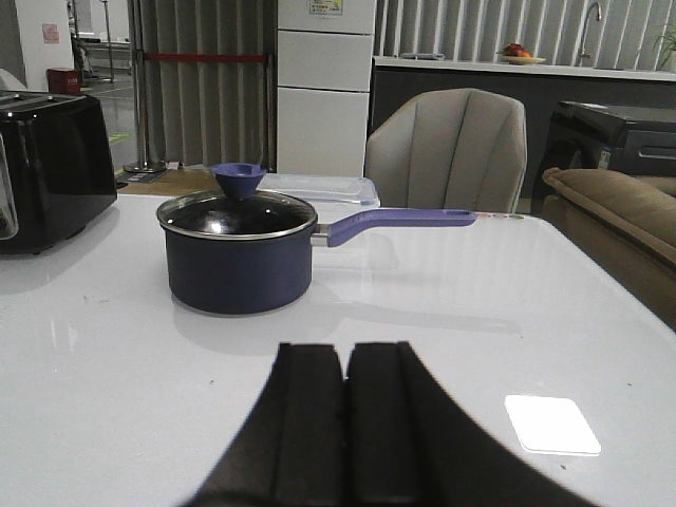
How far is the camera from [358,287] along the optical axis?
2.043ft

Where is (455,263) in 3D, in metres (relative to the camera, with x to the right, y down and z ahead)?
(0.165, 0.030, 0.708)

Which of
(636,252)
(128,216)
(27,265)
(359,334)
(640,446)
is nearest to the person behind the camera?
(640,446)

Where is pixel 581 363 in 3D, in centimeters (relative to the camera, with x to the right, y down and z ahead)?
(23.2, 11.5, 49.4)

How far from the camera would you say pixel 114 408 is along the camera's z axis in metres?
0.40

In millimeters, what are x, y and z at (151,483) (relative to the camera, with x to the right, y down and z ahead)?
(-118, 156, 338)

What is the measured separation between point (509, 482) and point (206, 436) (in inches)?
13.51

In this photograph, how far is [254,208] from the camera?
591 millimetres

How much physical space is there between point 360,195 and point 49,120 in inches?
15.99

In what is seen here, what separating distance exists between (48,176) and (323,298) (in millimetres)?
374

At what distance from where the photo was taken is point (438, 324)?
1.798 ft

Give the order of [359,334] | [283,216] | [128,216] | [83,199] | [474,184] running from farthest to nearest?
1. [474,184]
2. [128,216]
3. [83,199]
4. [283,216]
5. [359,334]

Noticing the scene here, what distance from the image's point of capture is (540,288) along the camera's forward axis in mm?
645

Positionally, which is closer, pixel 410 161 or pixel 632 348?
pixel 632 348

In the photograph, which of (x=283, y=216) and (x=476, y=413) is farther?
(x=283, y=216)

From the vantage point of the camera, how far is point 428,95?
1.72 m

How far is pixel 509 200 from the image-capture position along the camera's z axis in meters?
1.50

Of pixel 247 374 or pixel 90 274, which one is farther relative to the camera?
pixel 90 274

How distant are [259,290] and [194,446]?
0.19 metres

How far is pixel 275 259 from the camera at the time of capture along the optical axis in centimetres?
52.8

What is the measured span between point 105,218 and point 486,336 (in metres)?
0.59

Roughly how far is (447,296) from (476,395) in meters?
0.19

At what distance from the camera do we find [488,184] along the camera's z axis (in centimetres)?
158.1
